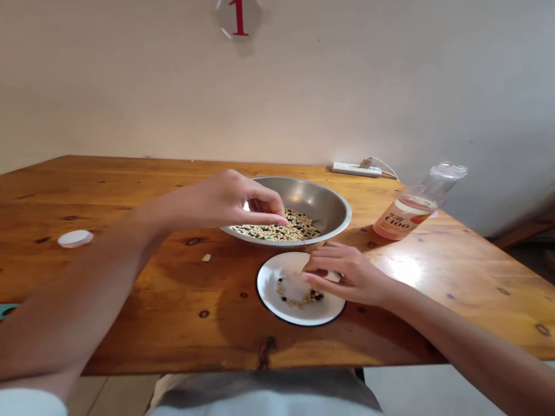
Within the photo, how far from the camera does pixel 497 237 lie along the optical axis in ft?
3.80

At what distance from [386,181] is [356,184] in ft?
0.40

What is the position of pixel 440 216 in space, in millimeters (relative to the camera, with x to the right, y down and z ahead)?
(411, 28, 465)

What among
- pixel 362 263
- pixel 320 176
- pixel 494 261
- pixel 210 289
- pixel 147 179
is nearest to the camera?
pixel 362 263

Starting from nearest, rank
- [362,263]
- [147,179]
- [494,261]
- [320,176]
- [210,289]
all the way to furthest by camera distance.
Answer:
1. [362,263]
2. [210,289]
3. [494,261]
4. [147,179]
5. [320,176]

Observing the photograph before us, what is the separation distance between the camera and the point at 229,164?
63.6 cm

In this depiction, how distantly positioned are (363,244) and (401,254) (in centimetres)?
6.7

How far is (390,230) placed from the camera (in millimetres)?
356

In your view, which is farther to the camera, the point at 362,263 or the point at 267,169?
the point at 267,169

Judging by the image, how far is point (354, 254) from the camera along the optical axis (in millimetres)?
216

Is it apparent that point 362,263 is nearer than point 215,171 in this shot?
Yes

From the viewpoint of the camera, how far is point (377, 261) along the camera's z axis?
31.8 centimetres

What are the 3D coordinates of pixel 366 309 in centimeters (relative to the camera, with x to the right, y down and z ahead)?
(11.9, 18.1, 24.5)

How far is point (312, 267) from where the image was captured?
0.21 metres

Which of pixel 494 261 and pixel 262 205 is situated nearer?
pixel 262 205

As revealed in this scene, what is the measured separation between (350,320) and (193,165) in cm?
65.2

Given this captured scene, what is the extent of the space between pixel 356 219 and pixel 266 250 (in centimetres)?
23.5

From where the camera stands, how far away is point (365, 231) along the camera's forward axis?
0.39m

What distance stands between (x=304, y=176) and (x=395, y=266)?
0.42 meters

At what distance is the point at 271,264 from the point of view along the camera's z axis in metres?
0.26

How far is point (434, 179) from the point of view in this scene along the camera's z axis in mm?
283

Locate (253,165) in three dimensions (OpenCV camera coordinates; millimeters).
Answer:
(-88, -207, 664)

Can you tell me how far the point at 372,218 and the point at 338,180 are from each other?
241mm
